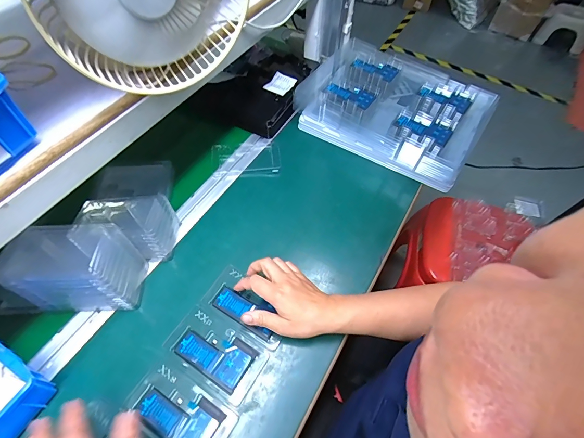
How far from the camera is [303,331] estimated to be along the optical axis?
1.377ft

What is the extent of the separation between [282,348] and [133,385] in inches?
7.54

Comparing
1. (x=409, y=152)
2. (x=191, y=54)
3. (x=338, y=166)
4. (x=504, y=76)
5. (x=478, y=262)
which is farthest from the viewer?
(x=504, y=76)

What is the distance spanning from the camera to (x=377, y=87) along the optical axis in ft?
2.055

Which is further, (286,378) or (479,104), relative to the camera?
(479,104)

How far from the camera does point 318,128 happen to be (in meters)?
0.647

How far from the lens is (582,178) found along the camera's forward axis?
92.7 centimetres

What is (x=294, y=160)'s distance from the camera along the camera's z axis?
63.0 centimetres

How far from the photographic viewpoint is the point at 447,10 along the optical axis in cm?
206.8

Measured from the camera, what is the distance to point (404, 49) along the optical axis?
2058mm

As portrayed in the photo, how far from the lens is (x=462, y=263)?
2.543 ft

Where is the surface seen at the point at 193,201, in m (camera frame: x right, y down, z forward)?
(-0.175, -0.032, 0.575)

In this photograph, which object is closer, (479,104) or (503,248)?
(479,104)

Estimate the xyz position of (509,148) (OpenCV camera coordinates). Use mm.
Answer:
(1038, -337, 1547)

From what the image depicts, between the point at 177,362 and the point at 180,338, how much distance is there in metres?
0.030

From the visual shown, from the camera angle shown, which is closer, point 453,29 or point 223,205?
point 223,205

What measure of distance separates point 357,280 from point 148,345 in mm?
313

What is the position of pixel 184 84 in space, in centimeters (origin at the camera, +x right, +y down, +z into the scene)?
(-12.4, -15.6, 37.5)

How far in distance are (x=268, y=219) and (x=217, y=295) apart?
15.2cm

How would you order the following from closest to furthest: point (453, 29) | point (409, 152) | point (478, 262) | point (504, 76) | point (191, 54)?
point (191, 54) → point (409, 152) → point (478, 262) → point (504, 76) → point (453, 29)

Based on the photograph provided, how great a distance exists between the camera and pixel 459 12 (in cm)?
202.9

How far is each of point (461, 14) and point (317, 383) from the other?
2427 millimetres

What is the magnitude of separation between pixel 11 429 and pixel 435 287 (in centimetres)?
54.0
